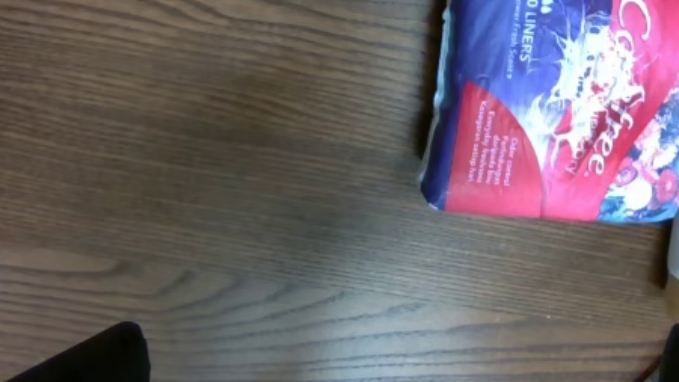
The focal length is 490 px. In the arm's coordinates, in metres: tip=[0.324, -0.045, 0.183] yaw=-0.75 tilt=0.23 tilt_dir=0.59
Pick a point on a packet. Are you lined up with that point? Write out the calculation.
Packet: pixel (586, 11)
Where the gripper would land: (376, 158)
Gap right in the image ~ 0.089 m
Gap up in the image ~ 0.076 m
Image right, in the arm's axes = (cos(yaw), sin(yaw)) = (cos(-0.75), sin(-0.75)) = (0.732, -0.682)
Image up, in the arm's axes = (-sin(yaw), cos(yaw)) = (0.682, 0.732)
Move = gap right * image right + gap up * image up = 0.089 * (0.732, -0.682) + 0.076 * (0.682, 0.732) = (0.117, -0.005) m
Goal = tip + move = (0.324, -0.045) + (0.117, -0.005) = (0.441, -0.050) m
Distance to move = sqrt(0.117**2 + (-0.005)**2) = 0.117 m
Lined up (within 0.02 m)? 0.117 >= 0.02, so no
